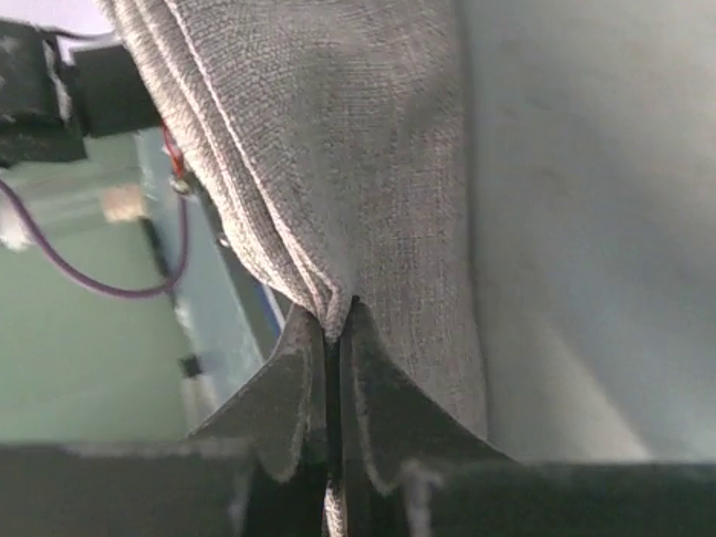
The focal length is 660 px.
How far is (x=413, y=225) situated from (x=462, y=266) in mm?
17

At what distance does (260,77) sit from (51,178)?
0.82 metres

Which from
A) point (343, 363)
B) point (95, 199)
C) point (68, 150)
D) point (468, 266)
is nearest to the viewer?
point (343, 363)

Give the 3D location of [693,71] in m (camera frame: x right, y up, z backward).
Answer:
(0.048, 0.028, -0.093)

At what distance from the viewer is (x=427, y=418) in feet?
0.28

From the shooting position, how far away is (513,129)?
134mm

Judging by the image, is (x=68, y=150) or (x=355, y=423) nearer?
(x=355, y=423)

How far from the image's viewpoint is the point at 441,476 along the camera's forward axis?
33 millimetres

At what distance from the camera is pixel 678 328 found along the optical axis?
0.357ft

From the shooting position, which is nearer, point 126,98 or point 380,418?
point 380,418

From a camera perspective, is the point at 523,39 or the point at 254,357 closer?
the point at 523,39

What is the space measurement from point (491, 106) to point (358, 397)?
0.08 metres

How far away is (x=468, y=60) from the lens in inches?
5.59

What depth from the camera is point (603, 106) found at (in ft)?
0.36

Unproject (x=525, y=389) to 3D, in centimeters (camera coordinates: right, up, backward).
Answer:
(3.9, -2.8, -15.7)

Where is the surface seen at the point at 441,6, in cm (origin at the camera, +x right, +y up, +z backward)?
(1.8, 5.6, -13.8)

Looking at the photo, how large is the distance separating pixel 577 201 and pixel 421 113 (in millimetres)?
39

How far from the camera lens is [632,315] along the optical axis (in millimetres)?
118

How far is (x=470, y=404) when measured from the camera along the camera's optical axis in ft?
0.54

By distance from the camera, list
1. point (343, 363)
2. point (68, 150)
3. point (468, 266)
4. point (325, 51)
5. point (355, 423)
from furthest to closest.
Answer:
point (68, 150) > point (468, 266) > point (325, 51) > point (343, 363) > point (355, 423)

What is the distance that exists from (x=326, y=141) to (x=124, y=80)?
13.58 inches

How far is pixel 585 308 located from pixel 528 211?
0.89 inches

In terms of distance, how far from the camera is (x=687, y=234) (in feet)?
0.33
